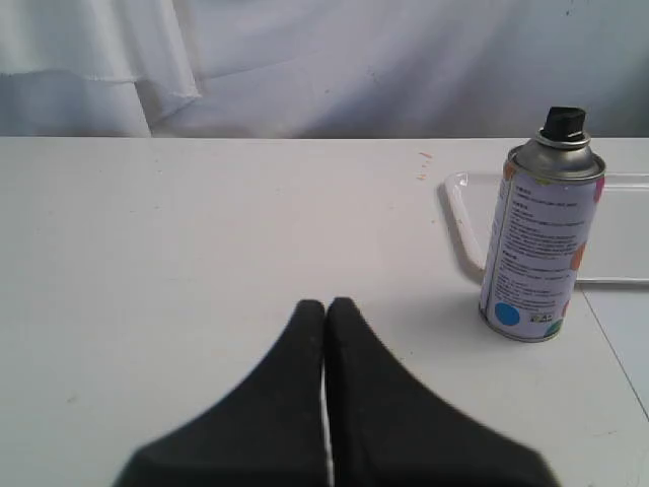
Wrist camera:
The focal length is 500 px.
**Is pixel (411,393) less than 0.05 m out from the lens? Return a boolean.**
False

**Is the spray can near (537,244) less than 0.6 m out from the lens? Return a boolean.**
True

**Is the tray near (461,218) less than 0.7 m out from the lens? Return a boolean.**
True

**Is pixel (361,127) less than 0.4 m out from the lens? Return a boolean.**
False

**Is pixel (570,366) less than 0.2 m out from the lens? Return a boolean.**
False

